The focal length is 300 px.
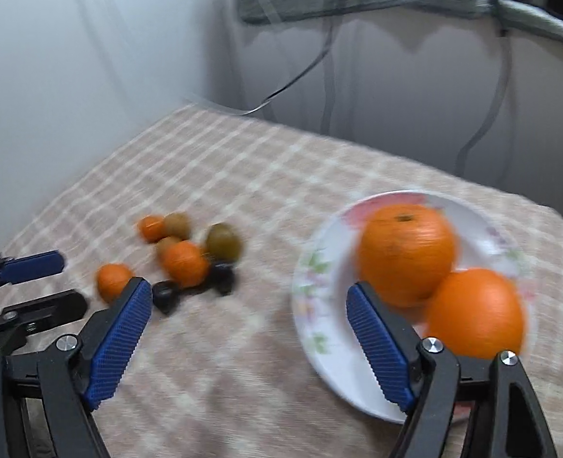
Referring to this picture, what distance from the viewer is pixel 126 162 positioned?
0.375 m

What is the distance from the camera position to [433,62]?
337 mm

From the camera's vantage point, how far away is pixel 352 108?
1.565ft

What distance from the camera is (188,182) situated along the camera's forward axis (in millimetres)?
327

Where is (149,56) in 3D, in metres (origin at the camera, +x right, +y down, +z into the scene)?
(-0.211, -0.281, 0.393)

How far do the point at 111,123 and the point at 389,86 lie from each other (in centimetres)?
44.2

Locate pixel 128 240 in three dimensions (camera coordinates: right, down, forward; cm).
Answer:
(-15.3, 1.4, 27.2)

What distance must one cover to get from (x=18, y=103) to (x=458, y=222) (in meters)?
0.515

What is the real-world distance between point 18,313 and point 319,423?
0.183 metres

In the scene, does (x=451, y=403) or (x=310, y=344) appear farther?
(x=310, y=344)

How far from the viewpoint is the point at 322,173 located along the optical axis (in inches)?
12.30

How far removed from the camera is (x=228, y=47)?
519 millimetres

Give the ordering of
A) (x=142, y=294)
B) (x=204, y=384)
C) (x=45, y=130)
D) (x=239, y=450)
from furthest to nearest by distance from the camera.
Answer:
(x=45, y=130) → (x=204, y=384) → (x=239, y=450) → (x=142, y=294)

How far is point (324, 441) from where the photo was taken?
145 mm

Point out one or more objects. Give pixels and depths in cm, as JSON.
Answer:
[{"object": "floral white plate", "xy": [312, 325], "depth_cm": 17.2}]

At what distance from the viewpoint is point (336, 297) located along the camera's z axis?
0.643 ft

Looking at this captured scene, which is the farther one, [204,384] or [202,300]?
[202,300]

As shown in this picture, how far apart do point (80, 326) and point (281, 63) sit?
514 mm
